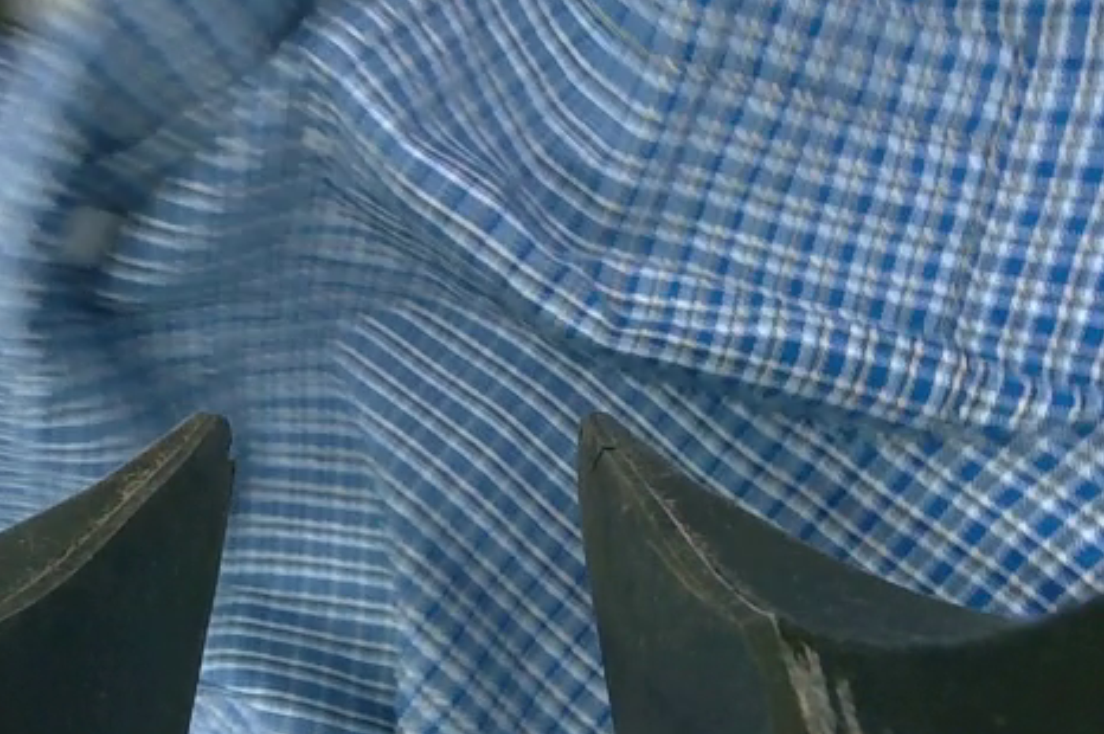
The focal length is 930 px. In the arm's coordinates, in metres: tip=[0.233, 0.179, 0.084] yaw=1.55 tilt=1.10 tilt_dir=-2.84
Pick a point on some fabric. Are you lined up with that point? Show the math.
Fabric: pixel (711, 95)
Where the gripper would land if it went straight down: (564, 438)
Offset right in the picture: about 0.037 m
Offset up in the picture: about 0.070 m
Picture right, in the arm's axes = (cos(yaw), sin(yaw)) = (cos(1.55), sin(1.55)) = (0.021, 1.000)
Picture up, in the arm's axes = (-sin(yaw), cos(yaw)) = (-1.000, 0.021)
Move = offset right * picture right + offset up * picture up = 0.037 * (0.021, 1.000) + 0.070 * (-1.000, 0.021) = (-0.069, 0.038) m
Target = tip + move = (0.233, 0.179) + (-0.069, 0.038) = (0.164, 0.217) m
Length of the move = sqrt((-0.069)^2 + 0.038^2) = 0.079 m
Lined up (within 0.02 m)? 0.079 >= 0.02, so no
